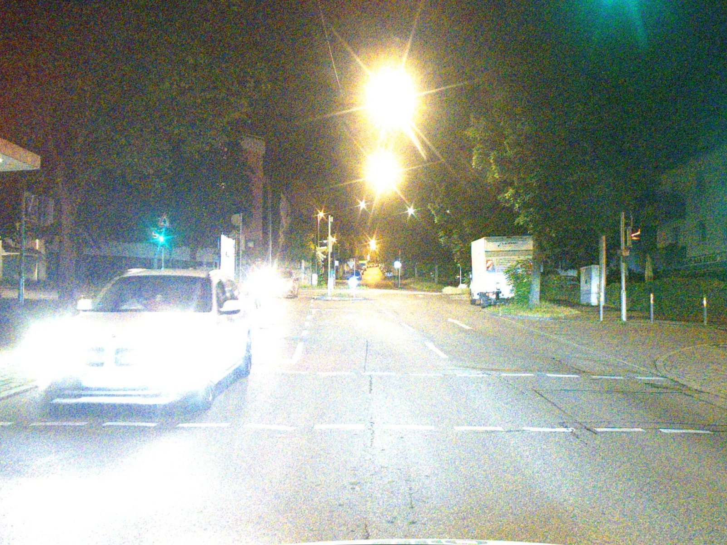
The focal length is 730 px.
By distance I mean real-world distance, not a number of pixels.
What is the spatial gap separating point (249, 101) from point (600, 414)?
46.9 ft

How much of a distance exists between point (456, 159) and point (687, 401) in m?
34.9

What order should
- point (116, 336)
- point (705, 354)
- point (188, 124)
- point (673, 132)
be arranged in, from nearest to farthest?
point (116, 336) → point (705, 354) → point (188, 124) → point (673, 132)

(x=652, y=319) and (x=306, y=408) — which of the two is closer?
(x=306, y=408)

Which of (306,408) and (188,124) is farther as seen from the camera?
(188,124)

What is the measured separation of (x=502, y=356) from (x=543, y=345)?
2.66 metres

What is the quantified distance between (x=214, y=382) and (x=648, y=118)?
23.8 metres

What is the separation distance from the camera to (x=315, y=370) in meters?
11.8

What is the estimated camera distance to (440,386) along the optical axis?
33.0 ft

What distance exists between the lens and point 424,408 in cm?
836

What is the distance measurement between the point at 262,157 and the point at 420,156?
32.0 metres

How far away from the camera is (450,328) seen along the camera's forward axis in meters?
21.0

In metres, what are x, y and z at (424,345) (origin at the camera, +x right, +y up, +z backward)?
(1.30, -1.50, -15.70)

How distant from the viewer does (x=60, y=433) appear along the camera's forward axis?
7.02 m

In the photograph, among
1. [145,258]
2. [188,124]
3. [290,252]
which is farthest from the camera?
[290,252]

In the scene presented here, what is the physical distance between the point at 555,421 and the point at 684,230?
40.3 m

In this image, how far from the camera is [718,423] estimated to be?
25.3 feet

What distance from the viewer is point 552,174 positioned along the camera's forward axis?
28.3 m

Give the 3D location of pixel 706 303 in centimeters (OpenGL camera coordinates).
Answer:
(1269, -110, -2671)

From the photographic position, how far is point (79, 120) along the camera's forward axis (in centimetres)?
1710

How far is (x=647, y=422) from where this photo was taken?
7627 mm

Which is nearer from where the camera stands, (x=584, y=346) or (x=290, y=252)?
(x=584, y=346)

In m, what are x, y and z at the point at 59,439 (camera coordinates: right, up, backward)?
(-2.78, -1.46, -6.84)
